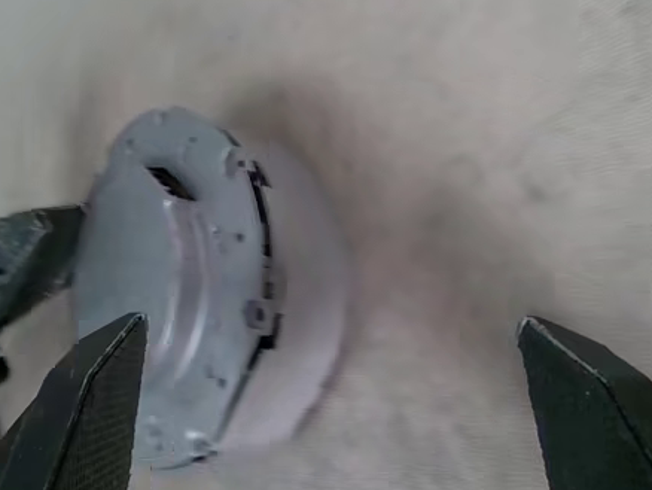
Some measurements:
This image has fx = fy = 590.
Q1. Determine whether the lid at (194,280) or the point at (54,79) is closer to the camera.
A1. Pretty sure it's the lid at (194,280).

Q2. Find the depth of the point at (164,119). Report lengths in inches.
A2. 5.6 inches or so.

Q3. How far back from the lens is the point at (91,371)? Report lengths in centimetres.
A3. It's about 7.7 centimetres away.

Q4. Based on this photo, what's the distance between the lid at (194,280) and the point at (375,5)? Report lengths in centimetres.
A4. That's roughly 7.7 centimetres.

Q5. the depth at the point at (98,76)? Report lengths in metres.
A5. Its depth is about 0.226 metres.

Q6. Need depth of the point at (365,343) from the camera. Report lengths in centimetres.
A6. Looks like 13.6 centimetres.

